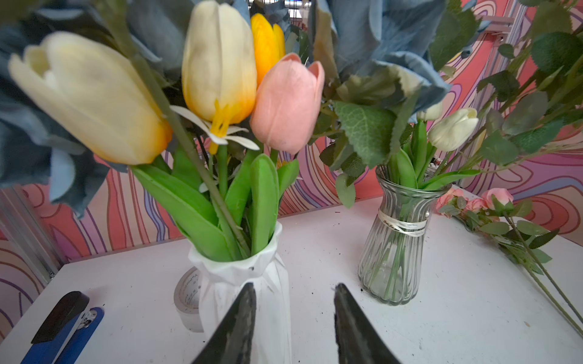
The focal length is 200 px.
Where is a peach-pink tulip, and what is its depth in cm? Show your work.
Position in the image: (288, 99)
Endpoints: (257, 92), (318, 112)
Size in the image = sqrt((318 - 257)^2 + (112 - 92)^2) = 64 px
Real size: about 3.1 cm
Distance from the camera = focal length * real size / size in the image = 200 * 3.1 / 64 = 9.7 cm
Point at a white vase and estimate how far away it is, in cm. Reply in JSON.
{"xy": [262, 269], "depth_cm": 14.4}
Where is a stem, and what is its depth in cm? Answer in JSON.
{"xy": [112, 13], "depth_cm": 5.7}
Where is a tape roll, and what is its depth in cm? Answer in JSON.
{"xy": [187, 292], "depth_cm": 34.3}
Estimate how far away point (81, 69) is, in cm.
6.0
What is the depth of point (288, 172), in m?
0.120
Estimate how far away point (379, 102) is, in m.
0.102
